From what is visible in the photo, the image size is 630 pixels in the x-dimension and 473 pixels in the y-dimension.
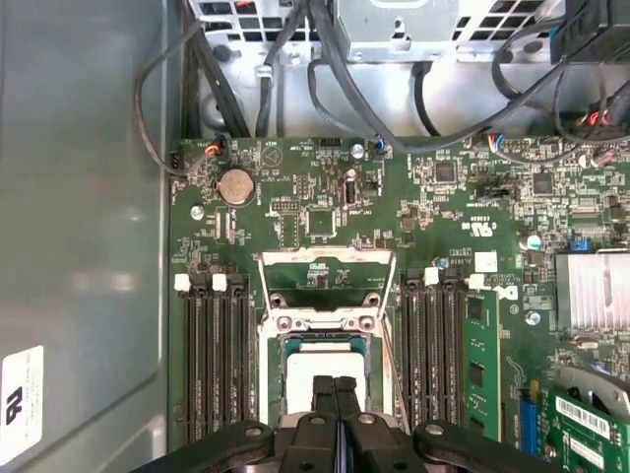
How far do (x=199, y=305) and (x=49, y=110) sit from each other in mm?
126

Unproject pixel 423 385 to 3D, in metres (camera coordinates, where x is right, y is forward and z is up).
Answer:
(0.063, 0.220, -0.082)

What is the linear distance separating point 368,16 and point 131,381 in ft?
0.629

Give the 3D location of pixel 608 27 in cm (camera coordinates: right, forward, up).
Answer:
(12.2, 15.9, 8.8)

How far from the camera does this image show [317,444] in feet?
0.317

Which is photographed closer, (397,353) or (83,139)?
(83,139)

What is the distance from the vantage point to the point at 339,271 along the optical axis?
8.92 inches

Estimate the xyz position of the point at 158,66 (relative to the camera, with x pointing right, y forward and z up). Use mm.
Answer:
(-85, 214, 96)

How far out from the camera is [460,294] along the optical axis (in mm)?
218

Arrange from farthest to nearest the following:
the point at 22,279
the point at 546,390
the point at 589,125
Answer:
the point at 589,125, the point at 546,390, the point at 22,279

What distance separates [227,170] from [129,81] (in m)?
0.066

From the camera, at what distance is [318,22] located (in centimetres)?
16.3

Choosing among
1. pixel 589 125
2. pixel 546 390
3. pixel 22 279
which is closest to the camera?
pixel 22 279

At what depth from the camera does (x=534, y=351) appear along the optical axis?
0.734ft

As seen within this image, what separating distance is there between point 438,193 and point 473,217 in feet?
0.082

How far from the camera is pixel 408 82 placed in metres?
0.244

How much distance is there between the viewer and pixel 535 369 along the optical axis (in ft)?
0.733

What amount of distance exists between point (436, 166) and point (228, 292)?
14.1 cm

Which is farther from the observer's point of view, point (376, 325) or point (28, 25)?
point (376, 325)

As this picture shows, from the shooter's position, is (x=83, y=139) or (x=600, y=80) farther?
(x=600, y=80)

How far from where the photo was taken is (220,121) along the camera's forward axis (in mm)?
247

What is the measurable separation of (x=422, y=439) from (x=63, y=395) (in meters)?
0.120

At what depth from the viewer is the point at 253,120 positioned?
250 mm
